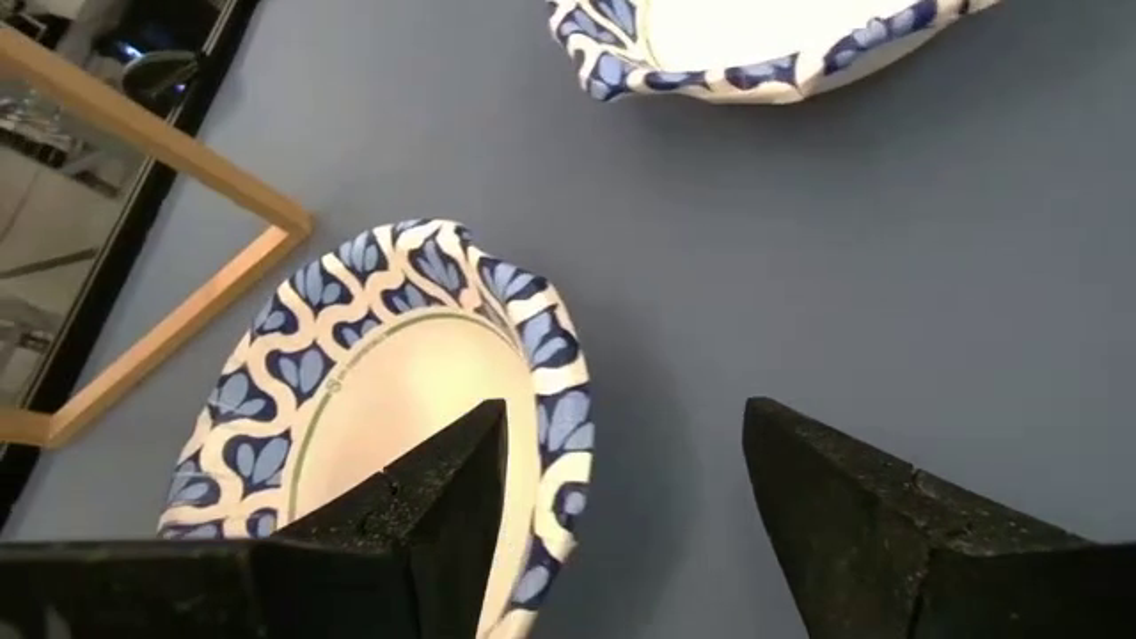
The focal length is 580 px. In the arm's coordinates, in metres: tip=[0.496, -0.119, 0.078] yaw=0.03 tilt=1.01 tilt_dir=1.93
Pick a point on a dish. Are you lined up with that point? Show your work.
Dish: at (409, 329)
Spot straight below the gripper: (726, 515)
Offset right in the picture ~ -0.110 m
Offset up in the picture ~ 0.080 m
Picture right, in the arm's axes = (cos(yaw), sin(yaw)) = (cos(0.03), sin(0.03)) = (1.000, 0.030)
Picture up, in the arm's axes = (-sin(yaw), cos(yaw)) = (-0.030, 1.000)
Move = offset right * picture right + offset up * picture up = -0.110 * (1.000, 0.030) + 0.080 * (-0.030, 1.000) = (-0.112, 0.077) m
Target = tip + move = (0.496, -0.119) + (-0.112, 0.077) = (0.384, -0.042) m
Length of the move = sqrt((-0.112)**2 + 0.077**2) = 0.136 m
Lined up (within 0.02 m)? 0.136 >= 0.02, so no
